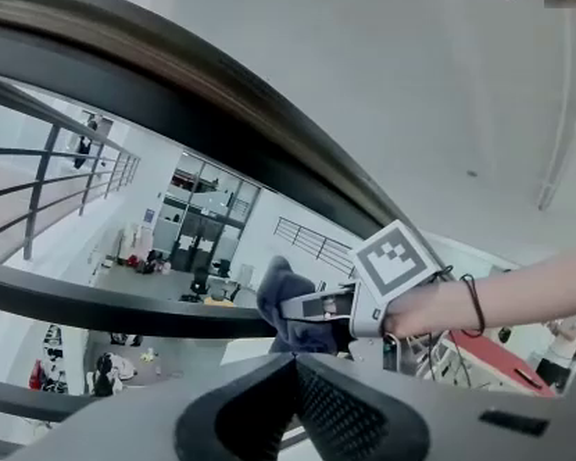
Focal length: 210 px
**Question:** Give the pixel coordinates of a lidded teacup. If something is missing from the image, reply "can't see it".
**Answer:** can't see it

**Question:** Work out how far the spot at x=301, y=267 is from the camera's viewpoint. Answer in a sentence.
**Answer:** From the lens, the spot at x=301, y=267 is about 813.5 cm away.

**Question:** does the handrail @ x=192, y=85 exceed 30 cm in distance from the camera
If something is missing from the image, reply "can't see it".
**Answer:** nope

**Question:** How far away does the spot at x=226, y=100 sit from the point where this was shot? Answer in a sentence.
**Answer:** In camera coordinates, the spot at x=226, y=100 has a depth of 15.1 cm.

